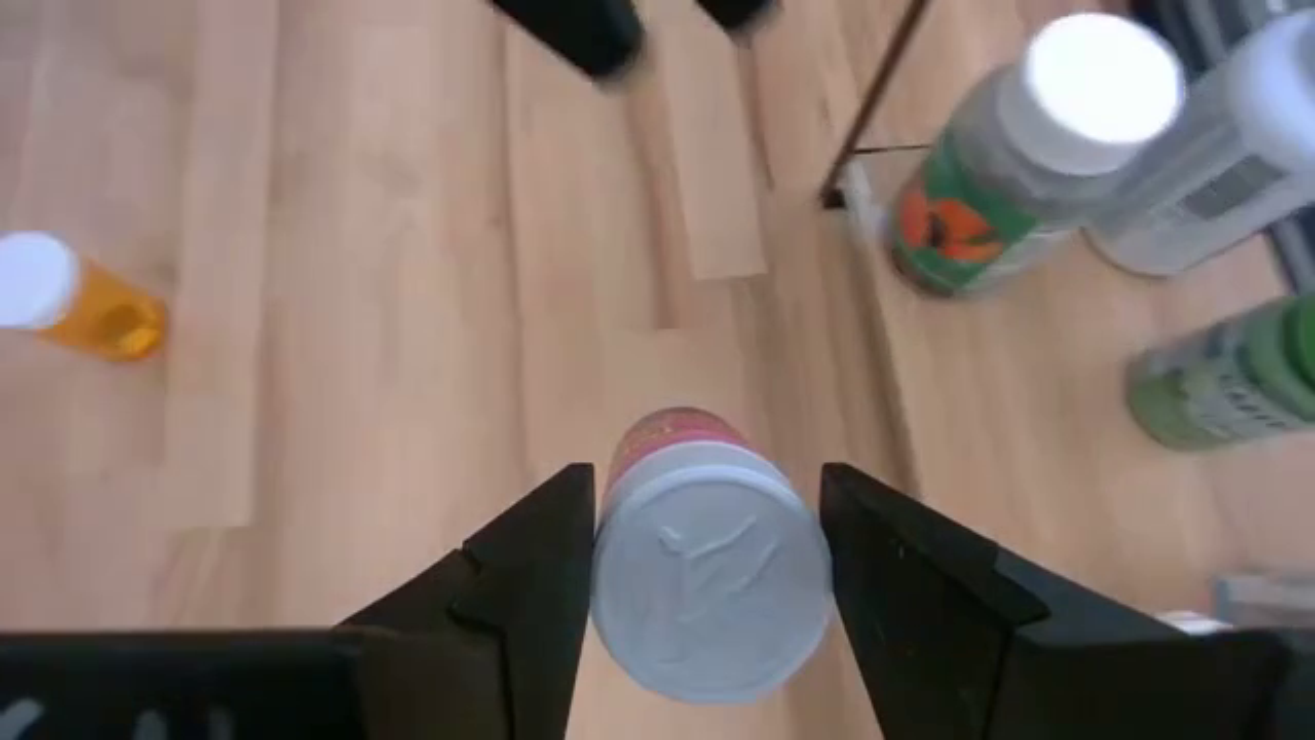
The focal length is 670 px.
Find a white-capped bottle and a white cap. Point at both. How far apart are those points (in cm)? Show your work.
White-capped bottle: pixel (1221, 177), depth ≈ 25.0 cm
White cap: pixel (1090, 101), depth ≈ 20.4 cm
Gap across the image ≈ 8.1 cm
Depth gap = 25.0 - 20.4 = 4.6 cm
Total distance = sqrt(gap across the image^2 + depth gap^2) = sqrt(8.1^2 + 4.6^2) = 9.3 cm
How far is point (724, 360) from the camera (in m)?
0.35
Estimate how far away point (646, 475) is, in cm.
9.9
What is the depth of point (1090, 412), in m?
0.30
